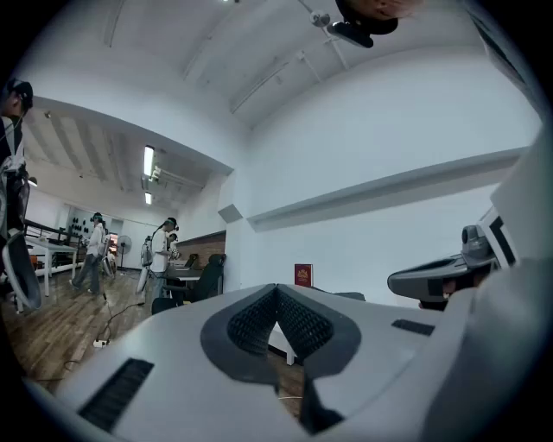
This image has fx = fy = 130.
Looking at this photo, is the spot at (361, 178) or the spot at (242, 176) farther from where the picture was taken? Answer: The spot at (242, 176).
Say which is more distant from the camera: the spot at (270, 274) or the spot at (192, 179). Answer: The spot at (192, 179).
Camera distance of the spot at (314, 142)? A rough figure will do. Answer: 1.1m.
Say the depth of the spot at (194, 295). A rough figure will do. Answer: 1.3m.
